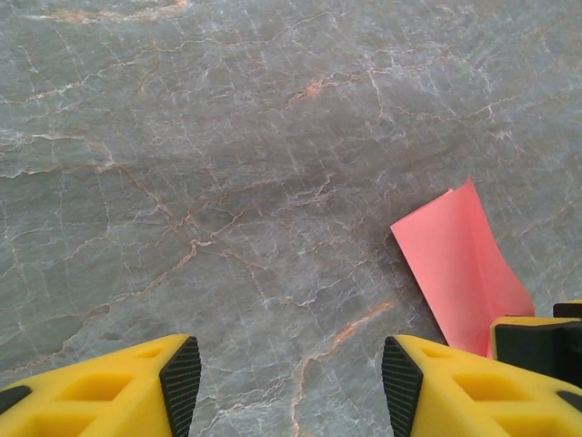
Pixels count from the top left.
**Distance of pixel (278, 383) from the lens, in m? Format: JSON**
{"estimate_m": 0.201}

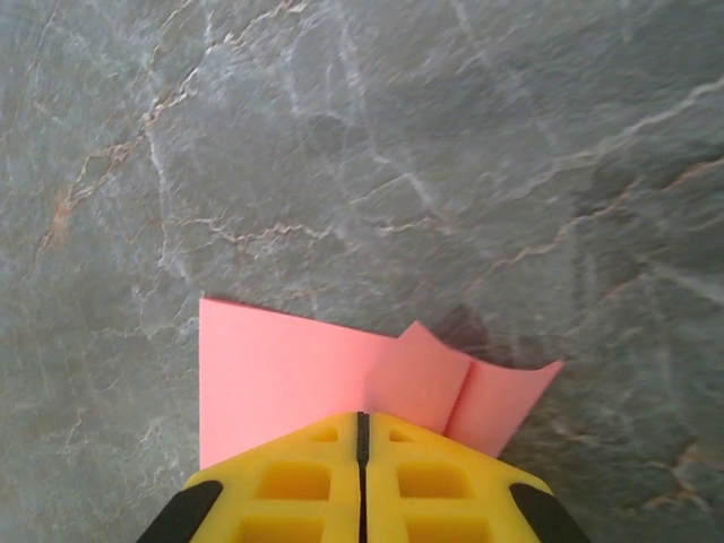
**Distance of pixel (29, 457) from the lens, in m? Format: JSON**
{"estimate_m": 0.192}

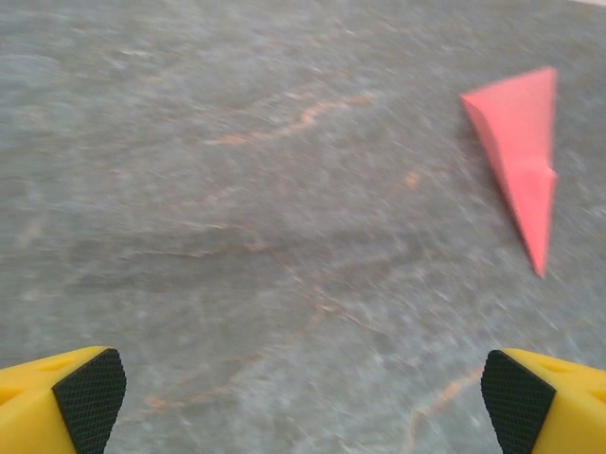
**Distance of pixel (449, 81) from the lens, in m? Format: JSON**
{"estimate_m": 0.417}

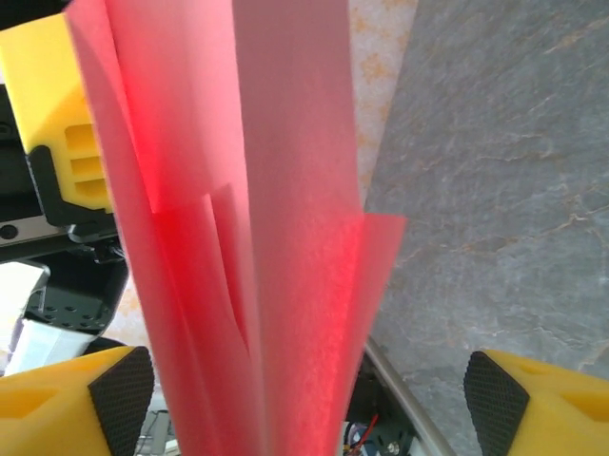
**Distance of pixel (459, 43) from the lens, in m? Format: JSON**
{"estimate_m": 0.500}

